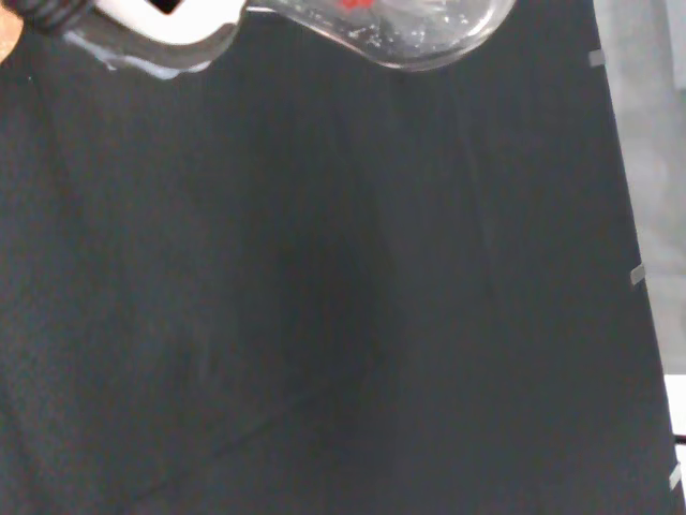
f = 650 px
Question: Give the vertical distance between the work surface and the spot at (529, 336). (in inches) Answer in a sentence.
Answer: It's 0.0 inches up.

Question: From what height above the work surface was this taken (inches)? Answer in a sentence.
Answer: It's 13.2 inches up.

